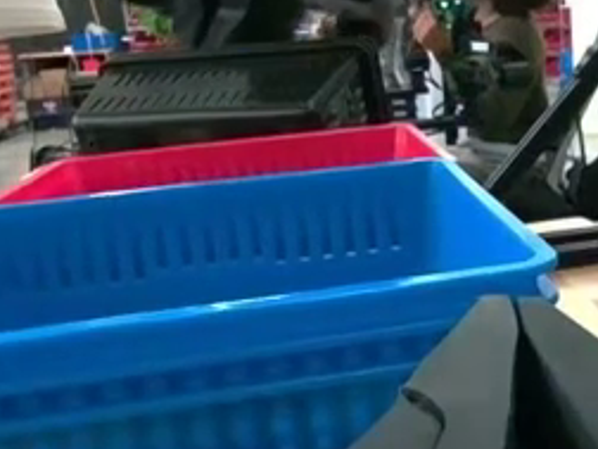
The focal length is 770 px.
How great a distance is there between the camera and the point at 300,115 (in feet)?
1.441

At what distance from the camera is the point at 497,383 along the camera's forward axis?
7.3 cm

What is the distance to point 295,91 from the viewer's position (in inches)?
18.02

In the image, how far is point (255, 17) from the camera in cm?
50.8

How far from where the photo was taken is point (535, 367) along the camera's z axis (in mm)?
81

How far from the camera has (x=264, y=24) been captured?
512 mm
